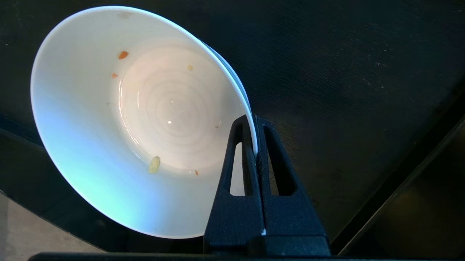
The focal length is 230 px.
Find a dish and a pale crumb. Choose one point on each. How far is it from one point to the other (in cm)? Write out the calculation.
Dish: pixel (109, 144), depth ≈ 16.3 cm
Pale crumb: pixel (154, 164), depth ≈ 17.6 cm
Offset across the image ≈ 3.1 cm
Depth offset = 17.6 − 16.3 = 1.3 cm
Distance = √(offset across the image² + depth offset²) = √(3.1² + 1.3²) = 3.4 cm
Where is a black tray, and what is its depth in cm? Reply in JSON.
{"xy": [345, 90], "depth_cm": 15.8}
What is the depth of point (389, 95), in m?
0.155
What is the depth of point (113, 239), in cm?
24.3
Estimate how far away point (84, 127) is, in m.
0.151
